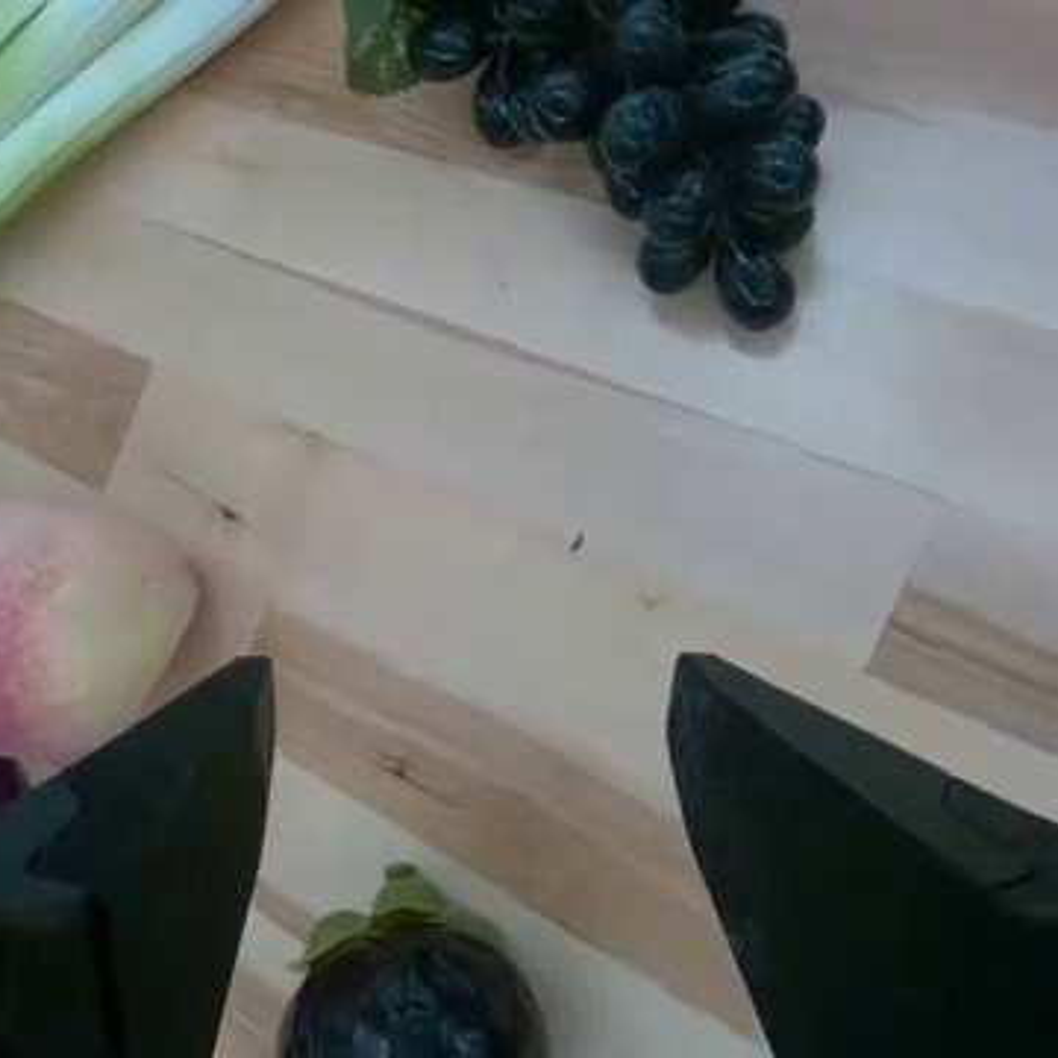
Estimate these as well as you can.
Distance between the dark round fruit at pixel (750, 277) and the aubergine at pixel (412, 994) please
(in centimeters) 18.1
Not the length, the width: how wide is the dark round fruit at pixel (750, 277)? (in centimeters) 1.7
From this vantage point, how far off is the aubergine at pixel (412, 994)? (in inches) 8.3
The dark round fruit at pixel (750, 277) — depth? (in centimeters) 22.5
